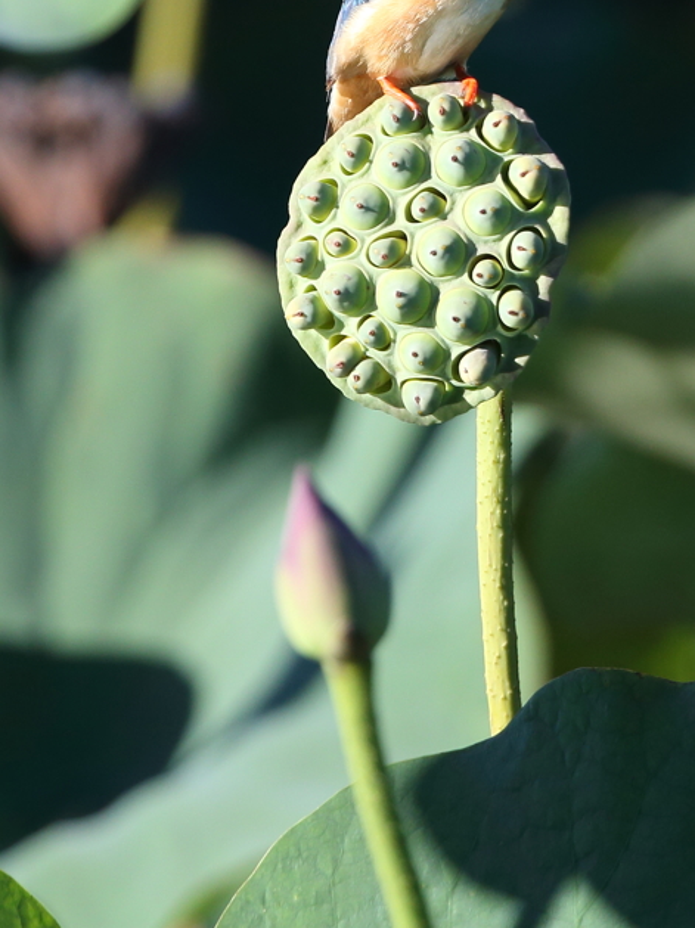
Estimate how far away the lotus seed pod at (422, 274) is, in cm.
595.0
